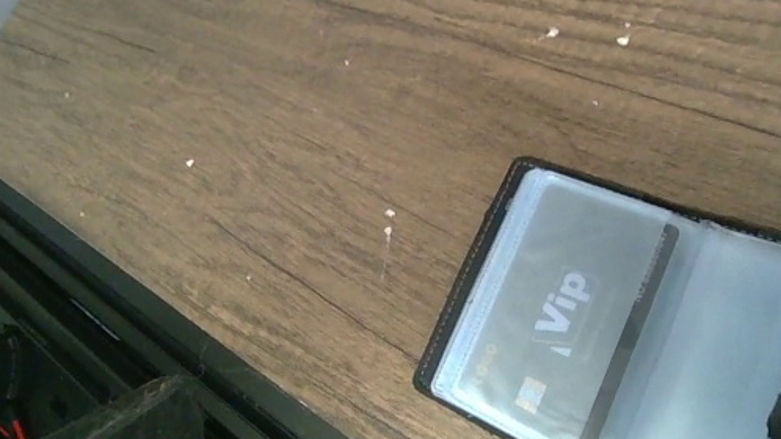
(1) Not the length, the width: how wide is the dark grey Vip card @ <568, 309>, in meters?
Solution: 0.053
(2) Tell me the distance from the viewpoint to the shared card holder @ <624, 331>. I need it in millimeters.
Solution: 212
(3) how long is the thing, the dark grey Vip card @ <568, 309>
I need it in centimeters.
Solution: 8.9
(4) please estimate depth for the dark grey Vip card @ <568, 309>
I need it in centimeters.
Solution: 22.2
